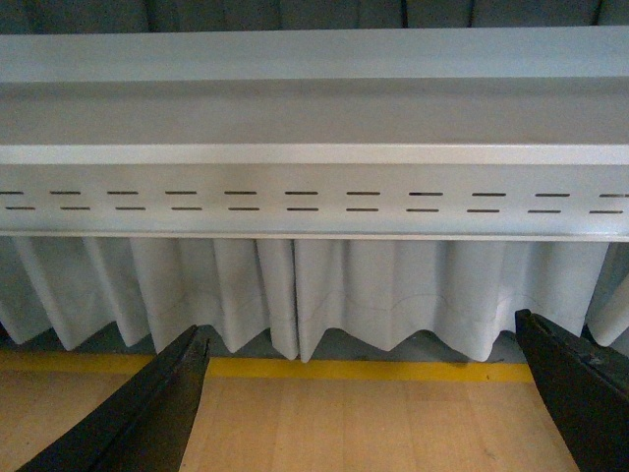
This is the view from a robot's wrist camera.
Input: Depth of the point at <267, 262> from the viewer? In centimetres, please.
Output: 70.7 centimetres
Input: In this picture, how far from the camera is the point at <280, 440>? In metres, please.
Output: 0.694 metres
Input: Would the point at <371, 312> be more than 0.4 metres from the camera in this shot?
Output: Yes
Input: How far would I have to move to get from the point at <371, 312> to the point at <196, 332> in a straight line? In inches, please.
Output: 26.4 inches
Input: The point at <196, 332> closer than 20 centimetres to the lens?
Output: Yes
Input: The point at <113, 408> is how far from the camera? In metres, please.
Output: 0.070 metres
